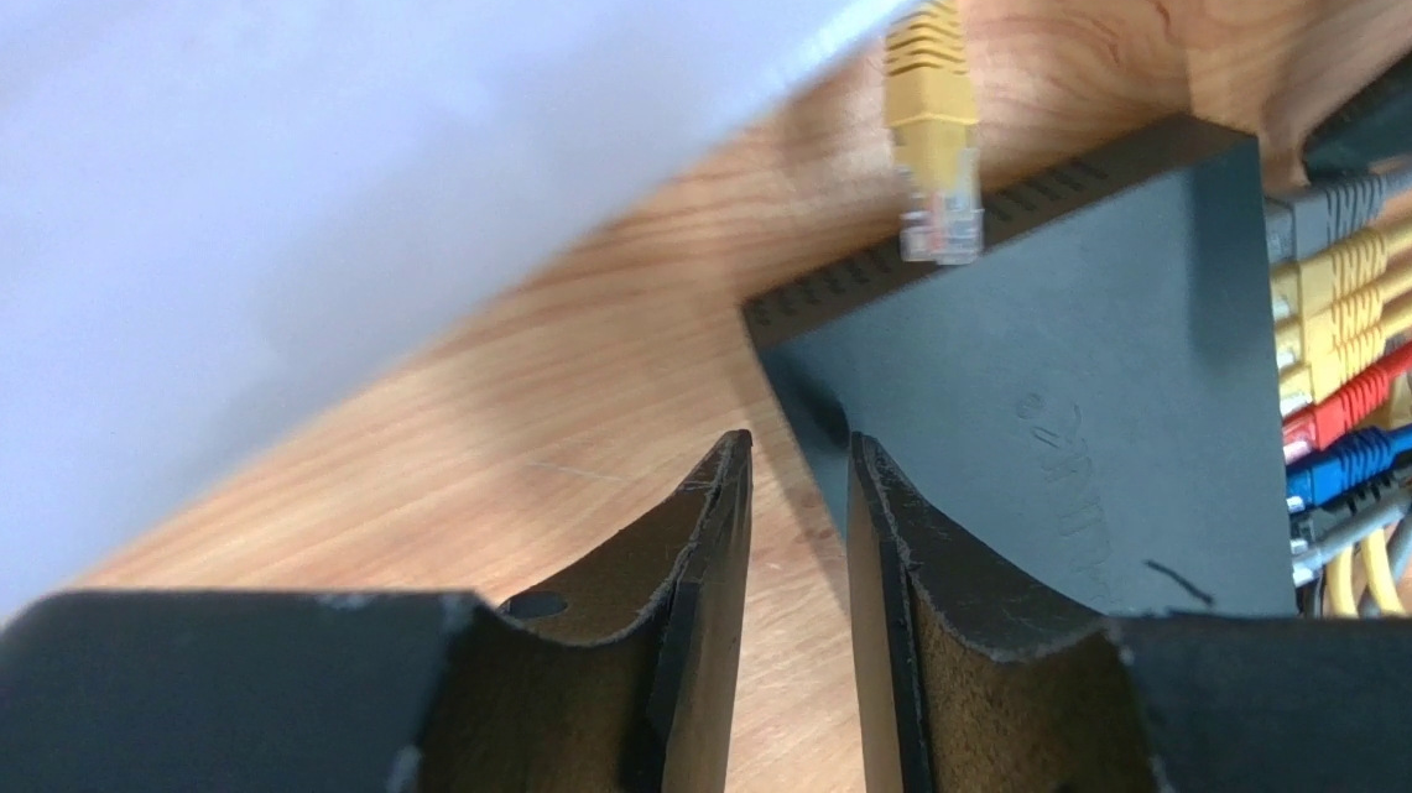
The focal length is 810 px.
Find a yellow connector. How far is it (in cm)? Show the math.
Pixel: (932, 114)
Endpoints: (918, 9), (950, 263)
Apparent size = sqrt((950 - 918)^2 + (263 - 9)^2) = 256 px
Physical size ≈ 4.2 cm
Distance = focal length * physical size / apparent size = 810 * 4.2 / 256 = 13.3 cm
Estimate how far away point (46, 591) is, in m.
0.157
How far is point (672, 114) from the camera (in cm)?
14.6
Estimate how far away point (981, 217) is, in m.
0.157
